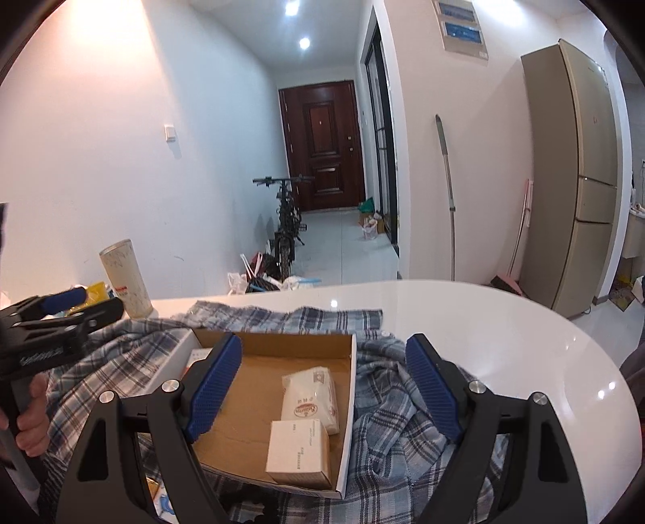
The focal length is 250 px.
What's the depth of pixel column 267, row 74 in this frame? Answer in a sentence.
From the viewpoint of this photo, pixel column 267, row 74 is 2.65 m away.
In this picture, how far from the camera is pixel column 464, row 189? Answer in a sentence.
Pixel column 464, row 189 sits 1.25 m from the camera.
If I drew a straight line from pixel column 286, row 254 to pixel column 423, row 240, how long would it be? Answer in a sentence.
From pixel column 286, row 254 to pixel column 423, row 240 it is 1.00 m.
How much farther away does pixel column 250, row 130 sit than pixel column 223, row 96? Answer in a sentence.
The distance from the camera to pixel column 250, row 130 minus the distance to pixel column 223, row 96 comes out to 0.64 m.
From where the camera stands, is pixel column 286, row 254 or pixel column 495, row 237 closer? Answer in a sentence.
In this photo, of pixel column 286, row 254 and pixel column 495, row 237, the one closer to the camera is pixel column 495, row 237.
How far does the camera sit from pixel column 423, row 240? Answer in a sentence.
Pixel column 423, row 240 appears at a camera distance of 1.41 m.
